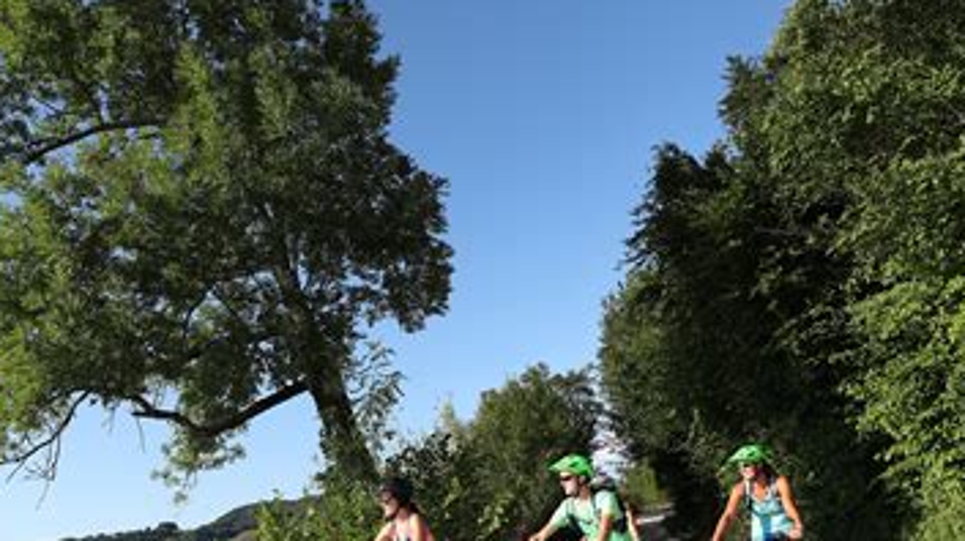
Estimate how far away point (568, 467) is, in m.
7.34
